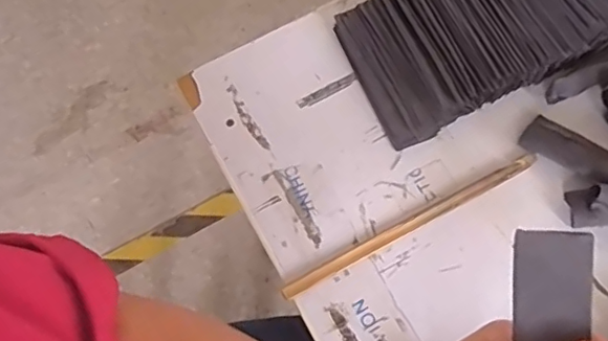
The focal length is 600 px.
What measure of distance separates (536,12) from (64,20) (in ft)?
4.388

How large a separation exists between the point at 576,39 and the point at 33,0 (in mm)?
1453

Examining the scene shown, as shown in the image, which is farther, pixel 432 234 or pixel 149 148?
pixel 149 148

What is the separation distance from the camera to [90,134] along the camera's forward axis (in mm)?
1479

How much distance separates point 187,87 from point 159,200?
2.690 feet

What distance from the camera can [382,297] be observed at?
21.49 inches

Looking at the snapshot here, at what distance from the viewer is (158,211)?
4.546 ft

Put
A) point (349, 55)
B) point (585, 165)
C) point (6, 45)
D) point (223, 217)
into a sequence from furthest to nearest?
1. point (6, 45)
2. point (223, 217)
3. point (349, 55)
4. point (585, 165)

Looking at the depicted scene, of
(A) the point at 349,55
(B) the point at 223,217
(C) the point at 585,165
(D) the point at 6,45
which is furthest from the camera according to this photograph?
(D) the point at 6,45

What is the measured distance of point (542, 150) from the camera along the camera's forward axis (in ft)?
1.901

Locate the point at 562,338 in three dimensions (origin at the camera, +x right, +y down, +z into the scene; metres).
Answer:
(0.149, 0.097, 0.347)

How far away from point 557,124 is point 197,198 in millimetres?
960

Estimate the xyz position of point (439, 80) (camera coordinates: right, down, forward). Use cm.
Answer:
(13.0, -8.7, 57.8)

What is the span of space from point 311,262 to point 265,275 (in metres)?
0.793

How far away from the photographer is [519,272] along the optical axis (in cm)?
35.3

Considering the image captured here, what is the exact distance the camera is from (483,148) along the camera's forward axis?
1.941 ft

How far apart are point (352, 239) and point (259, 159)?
0.393 ft

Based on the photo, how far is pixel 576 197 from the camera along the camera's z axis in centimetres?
56.0

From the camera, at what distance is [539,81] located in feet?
1.988

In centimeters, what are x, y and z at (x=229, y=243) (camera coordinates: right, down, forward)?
(-16.4, 16.0, 132.4)

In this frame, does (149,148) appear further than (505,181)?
Yes

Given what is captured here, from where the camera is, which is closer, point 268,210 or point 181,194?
point 268,210

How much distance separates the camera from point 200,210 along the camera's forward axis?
1385mm
